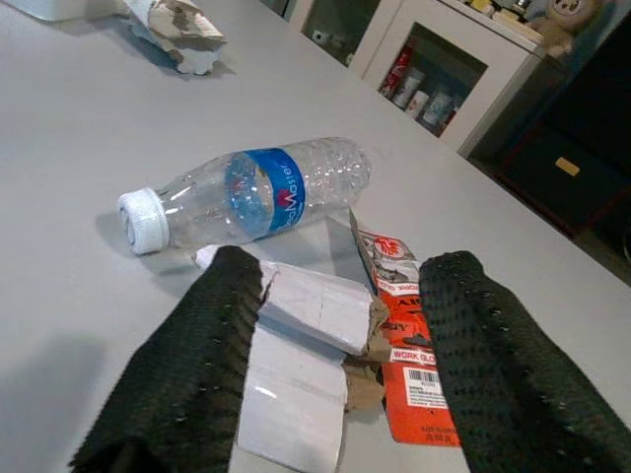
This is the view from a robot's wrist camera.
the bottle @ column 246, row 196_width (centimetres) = 4.9
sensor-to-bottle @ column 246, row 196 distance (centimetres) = 21.2
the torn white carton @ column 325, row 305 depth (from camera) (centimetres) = 18.9
